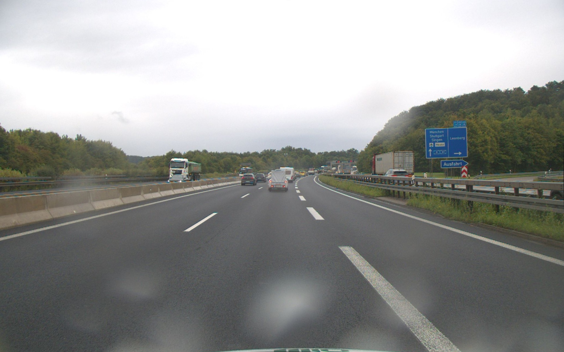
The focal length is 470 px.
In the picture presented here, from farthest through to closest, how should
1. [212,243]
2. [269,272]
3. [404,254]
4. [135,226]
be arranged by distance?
[135,226] → [212,243] → [404,254] → [269,272]

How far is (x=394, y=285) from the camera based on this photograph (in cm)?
663

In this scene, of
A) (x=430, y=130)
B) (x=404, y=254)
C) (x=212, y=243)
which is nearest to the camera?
(x=404, y=254)

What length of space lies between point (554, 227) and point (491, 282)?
5777 mm

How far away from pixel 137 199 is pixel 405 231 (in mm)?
15748

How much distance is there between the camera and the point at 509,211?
14.2 metres

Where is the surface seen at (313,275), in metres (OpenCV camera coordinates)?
(0.41, 1.50, 7.24)

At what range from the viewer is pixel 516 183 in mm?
14460

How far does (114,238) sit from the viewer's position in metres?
11.2

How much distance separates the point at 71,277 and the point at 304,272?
11.4ft

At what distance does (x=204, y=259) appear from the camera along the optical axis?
864 cm

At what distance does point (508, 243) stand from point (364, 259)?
4.20 m

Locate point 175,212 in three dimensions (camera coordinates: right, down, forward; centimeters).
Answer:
(-441, 148, 1888)

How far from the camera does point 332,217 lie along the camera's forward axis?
17.0 m

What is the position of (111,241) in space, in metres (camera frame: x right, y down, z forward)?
(-4.01, 1.49, 10.89)

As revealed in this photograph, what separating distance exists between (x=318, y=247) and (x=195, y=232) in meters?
3.74

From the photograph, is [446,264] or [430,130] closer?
[446,264]

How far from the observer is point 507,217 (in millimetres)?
13731

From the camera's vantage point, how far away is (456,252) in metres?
9.48

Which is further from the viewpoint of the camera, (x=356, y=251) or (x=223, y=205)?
(x=223, y=205)

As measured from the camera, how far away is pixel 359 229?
537 inches

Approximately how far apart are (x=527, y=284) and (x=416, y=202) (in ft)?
51.8

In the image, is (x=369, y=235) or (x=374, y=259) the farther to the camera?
(x=369, y=235)
